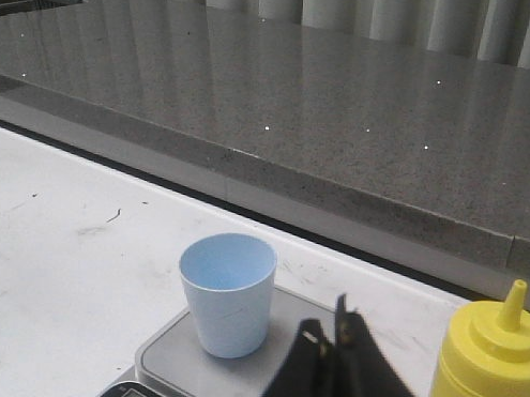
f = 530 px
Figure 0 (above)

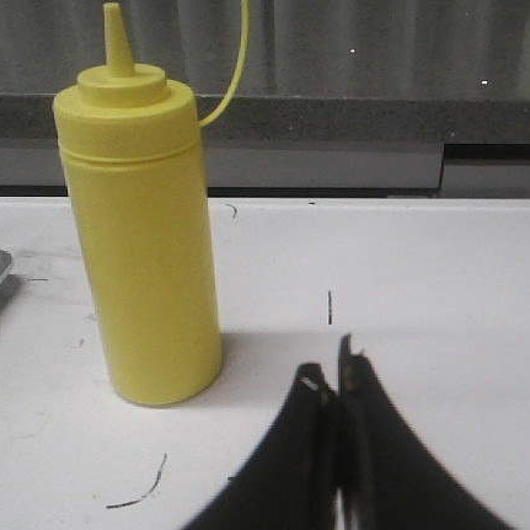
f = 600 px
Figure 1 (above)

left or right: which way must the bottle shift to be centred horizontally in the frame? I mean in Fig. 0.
left
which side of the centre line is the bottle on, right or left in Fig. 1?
left
